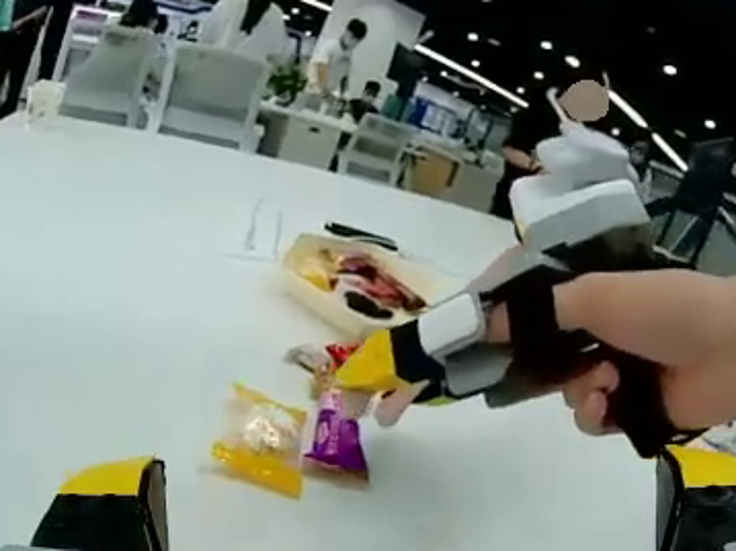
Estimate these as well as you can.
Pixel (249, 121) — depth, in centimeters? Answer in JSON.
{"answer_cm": 177.4}
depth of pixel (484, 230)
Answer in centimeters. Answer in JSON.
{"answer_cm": 114.0}
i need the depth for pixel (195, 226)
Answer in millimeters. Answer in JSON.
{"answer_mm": 510}
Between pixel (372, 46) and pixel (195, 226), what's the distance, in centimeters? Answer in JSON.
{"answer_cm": 547.8}
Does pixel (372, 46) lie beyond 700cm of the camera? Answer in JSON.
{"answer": false}
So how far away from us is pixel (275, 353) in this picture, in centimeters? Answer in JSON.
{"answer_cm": 34.0}
